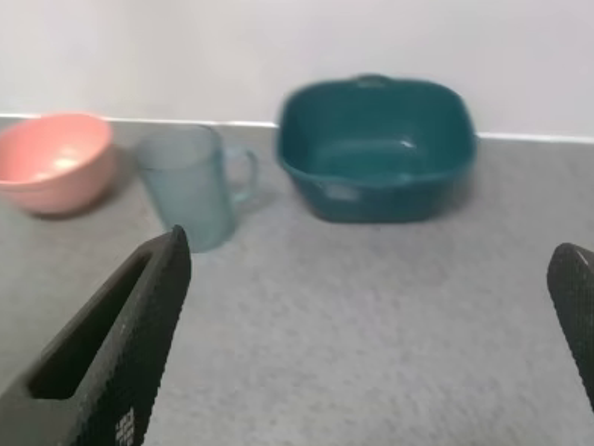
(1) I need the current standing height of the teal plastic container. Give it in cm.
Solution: 7.9
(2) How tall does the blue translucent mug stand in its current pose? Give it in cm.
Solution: 10.7
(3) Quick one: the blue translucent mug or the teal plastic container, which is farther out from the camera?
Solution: teal plastic container
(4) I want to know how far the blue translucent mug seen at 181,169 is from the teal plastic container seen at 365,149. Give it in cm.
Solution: 27.0
